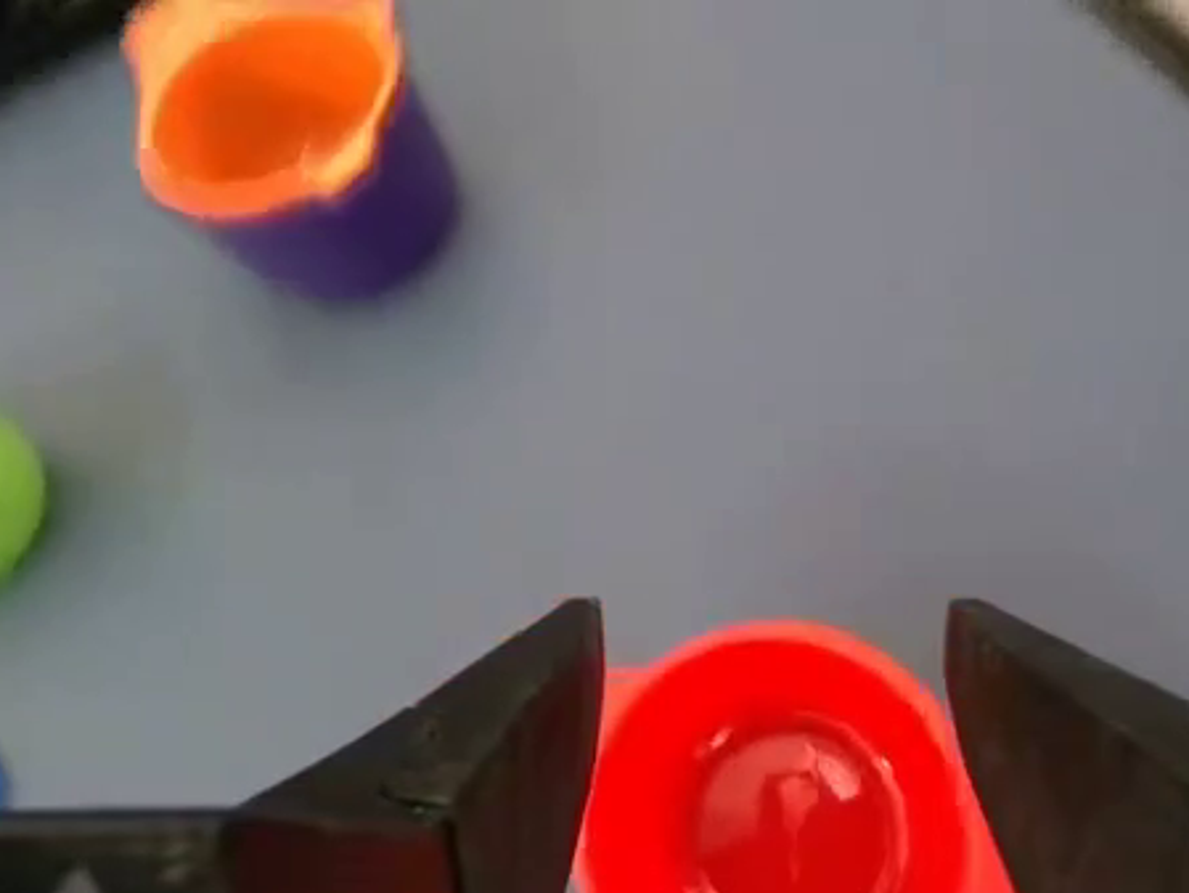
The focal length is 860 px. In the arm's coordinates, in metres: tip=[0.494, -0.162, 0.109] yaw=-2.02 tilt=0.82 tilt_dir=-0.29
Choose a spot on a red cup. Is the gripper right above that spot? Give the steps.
Red cup: pixel (769, 812)
Spot straight below the gripper: (816, 757)
Offset right in the image ≈ -0.012 m
Offset up in the image ≈ -0.011 m
Image right, in the arm's axes = (cos(yaw), sin(yaw)) = (cos(-2.02), sin(-2.02)) = (-0.434, -0.901)
Image up, in the arm's axes = (-sin(yaw), cos(yaw)) = (0.901, -0.434)
Move = offset right · image right + offset up · image up = -0.012 · (-0.434, -0.901) + (-0.011) · (0.901, -0.434) = (-0.005, 0.016) m
Target = tip + move = (0.494, -0.162) + (-0.005, 0.016) = (0.489, -0.146) m
Distance to move = √((-0.005)² + 0.016²) = 0.017 m
Lined up (within 0.02 m)? 0.017 < 0.02, so yes
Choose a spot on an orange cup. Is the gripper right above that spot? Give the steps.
Orange cup: pixel (268, 96)
Spot straight below the gripper: (816, 757)
Offset right in the image ≈ -0.158 m
Offset up in the image ≈ 0.196 m
Image right, in the arm's axes = (cos(yaw), sin(yaw)) = (cos(-2.02), sin(-2.02)) = (-0.434, -0.901)
Image up, in the arm's axes = (-sin(yaw), cos(yaw)) = (0.901, -0.434)
Move = offset right · image right + offset up · image up = -0.158 · (-0.434, -0.901) + 0.196 · (0.901, -0.434) = (0.245, 0.057) m
Target = tip + move = (0.494, -0.162) + (0.245, 0.057) = (0.739, -0.105) m
Distance to move = √(0.245² + 0.057²) = 0.252 m
Lined up (within 0.02 m)? 0.252 ≥ 0.02, so no
